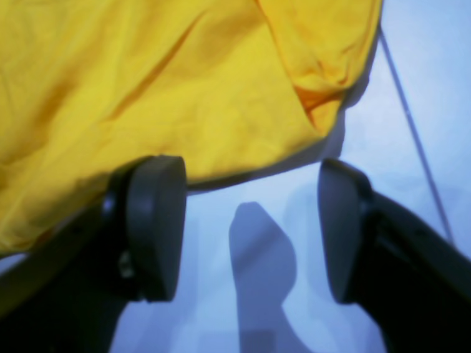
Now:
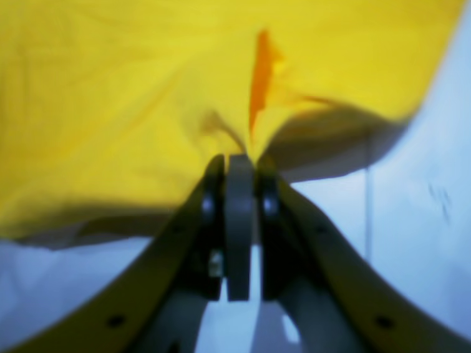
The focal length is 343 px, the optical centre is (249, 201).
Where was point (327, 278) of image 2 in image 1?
on the gripper
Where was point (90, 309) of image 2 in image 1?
on the gripper
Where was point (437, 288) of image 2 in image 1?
out of view
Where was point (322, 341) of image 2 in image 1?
on the gripper
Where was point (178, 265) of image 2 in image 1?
on the gripper
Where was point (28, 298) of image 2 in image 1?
hidden
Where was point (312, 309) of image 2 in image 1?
on the gripper
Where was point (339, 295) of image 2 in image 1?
on the gripper
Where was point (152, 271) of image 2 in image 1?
on the gripper
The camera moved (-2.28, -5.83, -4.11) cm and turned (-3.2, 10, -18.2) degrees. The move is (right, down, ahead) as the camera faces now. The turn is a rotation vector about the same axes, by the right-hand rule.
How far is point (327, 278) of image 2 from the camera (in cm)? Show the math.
In image 1: it moves with the camera, so can't triangulate
Depth by eye ≈ 6.7 cm
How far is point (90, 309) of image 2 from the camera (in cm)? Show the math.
In image 1: it moves with the camera, so can't triangulate
Depth by eye ≈ 6.0 cm
